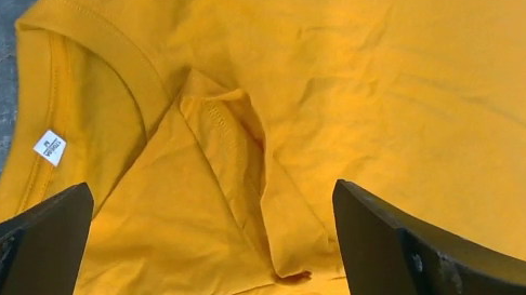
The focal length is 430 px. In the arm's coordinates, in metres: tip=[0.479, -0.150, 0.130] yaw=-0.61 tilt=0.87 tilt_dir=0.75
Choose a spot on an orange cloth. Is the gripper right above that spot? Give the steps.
Orange cloth: pixel (247, 44)
Going straight down, the gripper lands at: (169, 165)
Gap right in the image ≈ 0.048 m
Gap up in the image ≈ 0.074 m
Image right, in the arm's axes = (cos(yaw), sin(yaw)) = (cos(-0.61), sin(-0.61)) = (0.820, -0.573)
Image up, in the arm's axes = (-sin(yaw), cos(yaw)) = (0.573, 0.820)
Move = gap right × image right + gap up × image up = 0.048 × (0.820, -0.573) + 0.074 × (0.573, 0.820) = (0.082, 0.033) m
Target = tip + move = (0.479, -0.150) + (0.082, 0.033) = (0.561, -0.117) m
Distance to move = √(0.082² + 0.033²) = 0.088 m
Lined up (within 0.02 m)? 0.088 ≥ 0.02, so no
